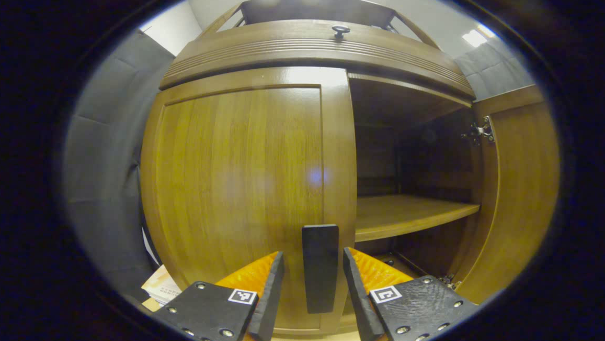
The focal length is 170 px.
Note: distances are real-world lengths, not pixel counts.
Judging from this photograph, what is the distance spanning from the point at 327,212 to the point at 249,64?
0.794 feet

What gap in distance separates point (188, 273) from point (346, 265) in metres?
0.252

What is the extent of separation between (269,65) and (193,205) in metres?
0.229

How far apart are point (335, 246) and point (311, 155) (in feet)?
0.359

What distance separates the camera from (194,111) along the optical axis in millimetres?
173

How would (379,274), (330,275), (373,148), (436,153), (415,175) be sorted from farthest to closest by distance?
(373,148) > (415,175) > (436,153) > (330,275) > (379,274)

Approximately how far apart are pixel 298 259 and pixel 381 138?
0.502m

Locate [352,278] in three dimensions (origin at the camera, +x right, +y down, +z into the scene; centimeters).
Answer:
(3.2, 8.2, 8.6)

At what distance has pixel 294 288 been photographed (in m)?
0.179

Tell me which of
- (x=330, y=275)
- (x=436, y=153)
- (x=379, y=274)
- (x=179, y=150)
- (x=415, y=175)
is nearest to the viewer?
(x=379, y=274)

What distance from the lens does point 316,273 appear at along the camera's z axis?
5.49 inches

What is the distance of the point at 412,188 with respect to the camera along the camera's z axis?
438 mm

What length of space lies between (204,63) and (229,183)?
21.9cm

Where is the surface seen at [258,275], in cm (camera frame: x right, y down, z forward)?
(-3.4, 9.0, 10.0)

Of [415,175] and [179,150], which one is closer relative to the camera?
[179,150]

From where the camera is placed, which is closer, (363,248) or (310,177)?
(310,177)

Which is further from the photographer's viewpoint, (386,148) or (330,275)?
(386,148)

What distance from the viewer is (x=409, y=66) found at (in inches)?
7.05

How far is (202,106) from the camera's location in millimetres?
173

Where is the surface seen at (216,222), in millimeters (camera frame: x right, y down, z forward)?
(-106, 71, 176)

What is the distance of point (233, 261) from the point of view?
0.176m

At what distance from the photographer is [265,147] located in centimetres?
17.9

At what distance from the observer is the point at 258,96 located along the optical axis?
0.177 m
